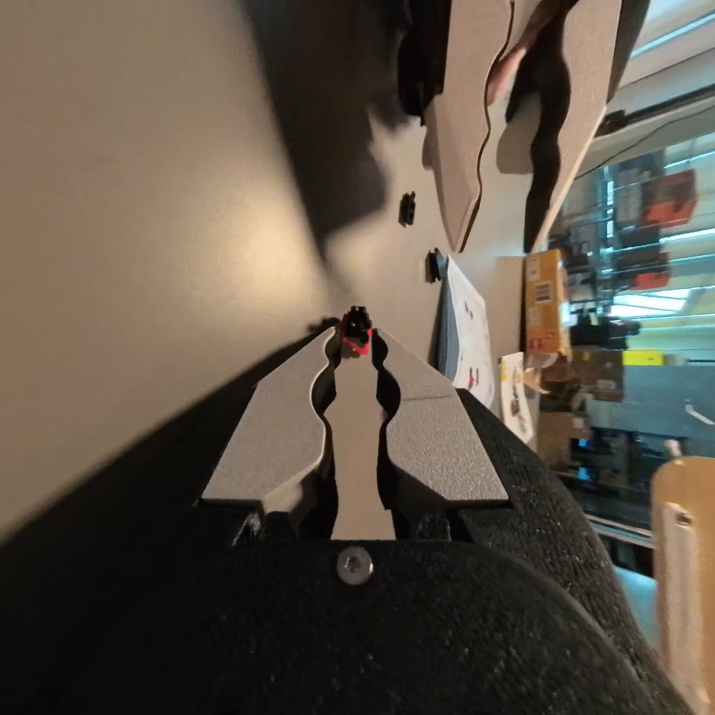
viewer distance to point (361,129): 6.7 inches.
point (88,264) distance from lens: 3.2 inches.
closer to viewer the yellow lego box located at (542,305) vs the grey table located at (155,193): The grey table.
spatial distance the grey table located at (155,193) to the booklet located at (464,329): 8.7 inches.
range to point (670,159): 122.3 inches.
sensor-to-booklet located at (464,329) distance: 9.9 inches.
